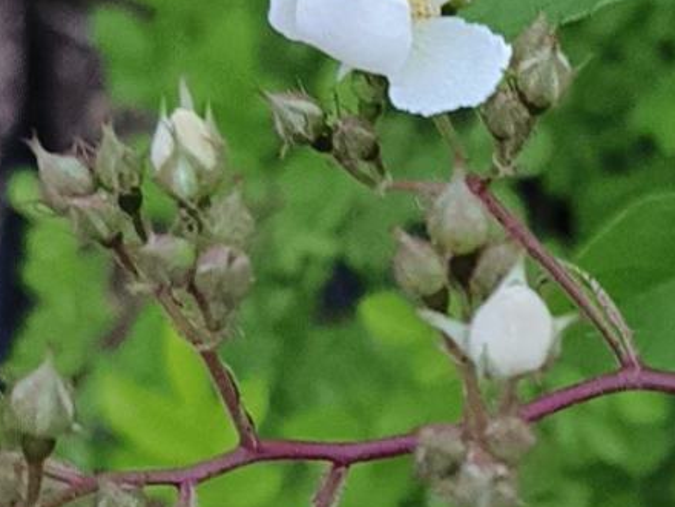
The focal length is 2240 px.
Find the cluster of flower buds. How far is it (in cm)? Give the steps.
Location: (157, 241)
Endpoints: (100, 140), (238, 304)
Span in pixels = sqrt((238 - 100)^2 + (304 - 140)^2) = 214 px
True span: about 1.8 cm
Depth = focal length * true span / span in pixels = 2240 * 1.8 / 214 = 18.8 cm
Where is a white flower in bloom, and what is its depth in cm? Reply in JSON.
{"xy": [385, 9], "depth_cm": 17.8}
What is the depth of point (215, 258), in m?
0.188
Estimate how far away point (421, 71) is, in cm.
18.7
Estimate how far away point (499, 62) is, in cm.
18.4
